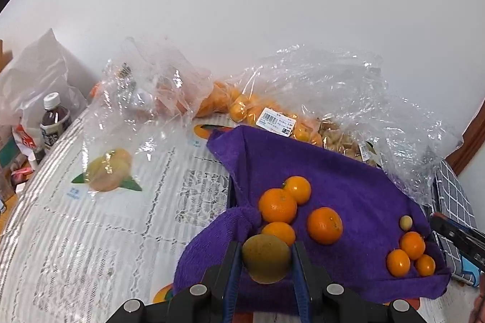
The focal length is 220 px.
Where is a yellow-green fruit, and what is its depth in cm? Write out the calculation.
Pixel: (265, 254)
Edges: (265, 234), (267, 284)
Size in pixels = √((267 − 265)² + (284 − 234)²) = 50 px
Actual size ≈ 2.9 cm
Depth = focal length × actual size ÷ size in pixels = 220 × 2.9 ÷ 50 = 12.8 cm
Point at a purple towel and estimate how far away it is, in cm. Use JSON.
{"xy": [257, 158], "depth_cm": 29.0}
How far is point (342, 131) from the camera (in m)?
0.378
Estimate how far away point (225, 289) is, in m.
0.078
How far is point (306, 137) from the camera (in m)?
0.351
